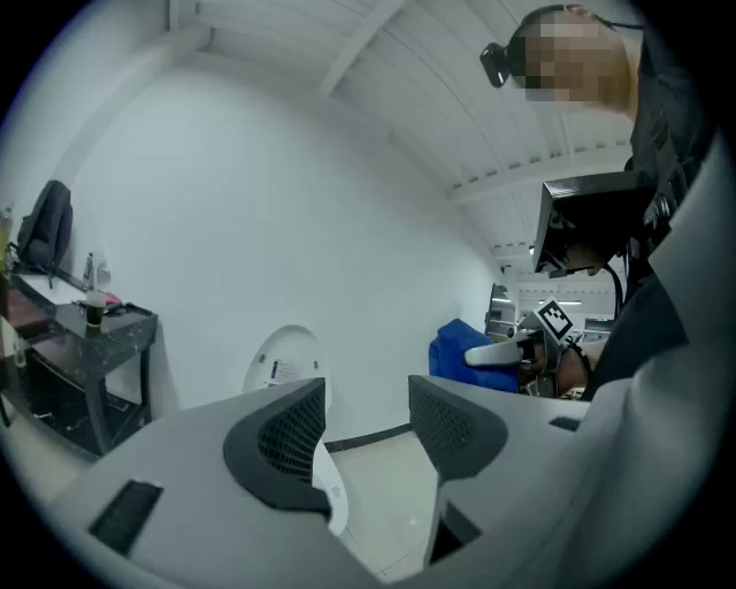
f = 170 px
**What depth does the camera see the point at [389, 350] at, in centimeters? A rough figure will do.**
125 cm

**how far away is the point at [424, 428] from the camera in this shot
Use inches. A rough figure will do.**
4 in

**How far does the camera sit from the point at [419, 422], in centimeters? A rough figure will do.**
10 cm

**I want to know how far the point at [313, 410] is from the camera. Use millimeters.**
94 mm

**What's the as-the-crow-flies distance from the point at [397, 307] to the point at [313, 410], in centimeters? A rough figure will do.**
127 cm

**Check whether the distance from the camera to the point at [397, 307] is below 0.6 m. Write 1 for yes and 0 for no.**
0

